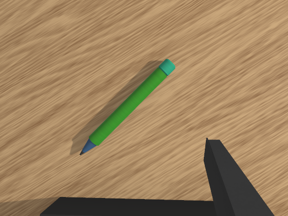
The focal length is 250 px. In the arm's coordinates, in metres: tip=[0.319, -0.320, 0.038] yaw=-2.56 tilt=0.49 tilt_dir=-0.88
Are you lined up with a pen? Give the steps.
Pen: pixel (129, 105)
Going straight down, the gripper lands at: (123, 125)
Offset right in the image ≈ 0.006 m
Offset up in the image ≈ 0.016 m
Image right, in the arm's axes = (cos(yaw), sin(yaw)) = (cos(-2.56), sin(-2.56)) = (-0.836, -0.549)
Image up, in the arm's axes = (-sin(yaw), cos(yaw)) = (0.549, -0.836)
Move = offset right × image right + offset up × image up = 0.006 × (-0.836, -0.549) + 0.016 × (0.549, -0.836) = (0.004, -0.017) m
New position = tip + move = (0.319, -0.320) + (0.004, -0.017) = (0.323, -0.337) m
Length of the move = √(0.004² + (-0.017)²) = 0.017 m
Lined up (within 0.02 m)? 0.017 < 0.02, so yes
